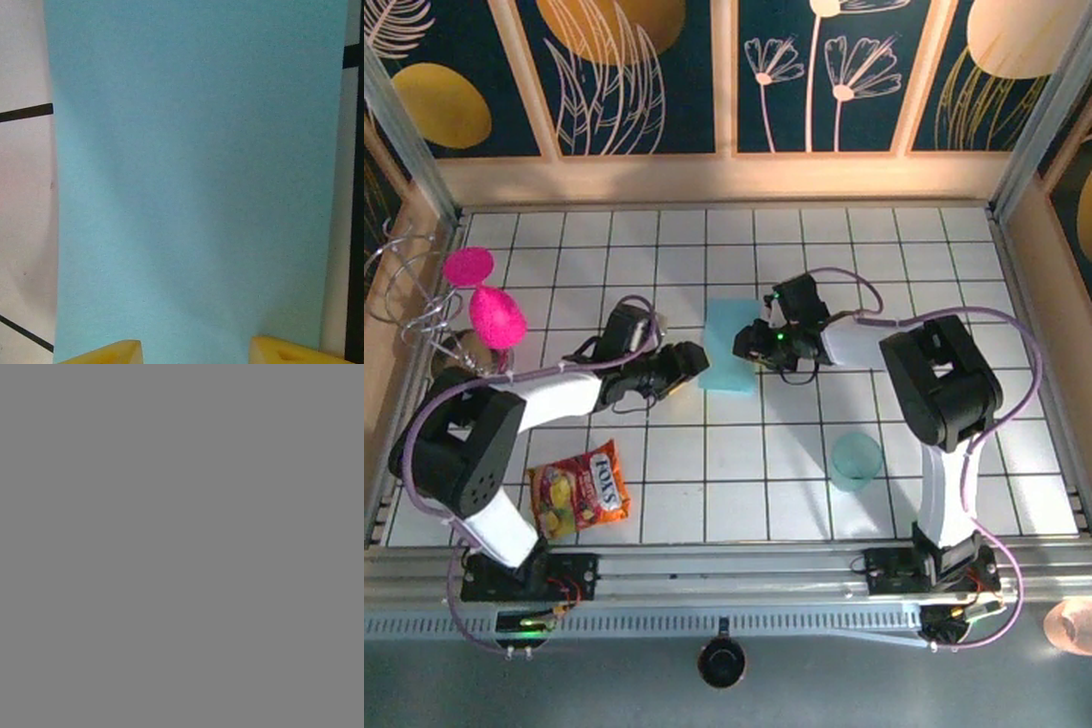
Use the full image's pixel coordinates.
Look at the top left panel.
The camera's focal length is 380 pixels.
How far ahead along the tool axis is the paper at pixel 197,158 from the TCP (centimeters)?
~2.6 centimeters
